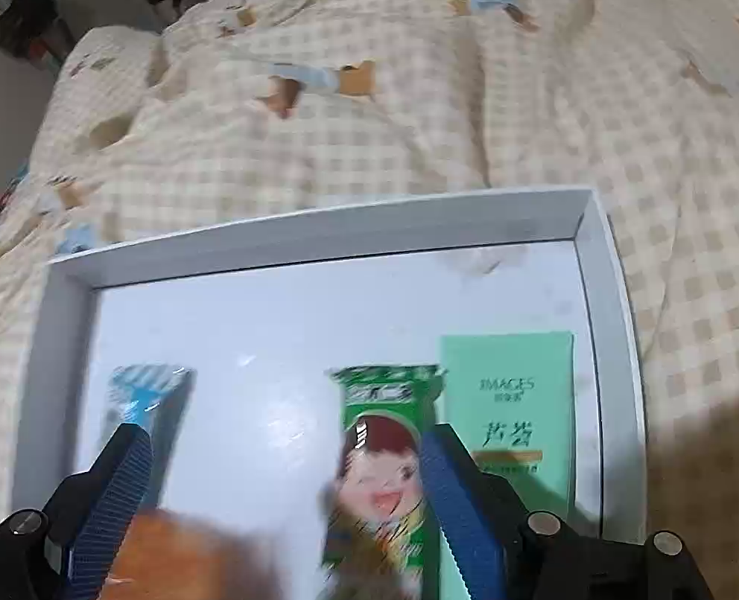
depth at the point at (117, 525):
8 cm
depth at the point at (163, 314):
22 cm
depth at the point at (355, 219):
18 cm
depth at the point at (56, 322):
21 cm
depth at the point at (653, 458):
13 cm
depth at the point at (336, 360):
19 cm
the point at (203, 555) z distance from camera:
14 cm
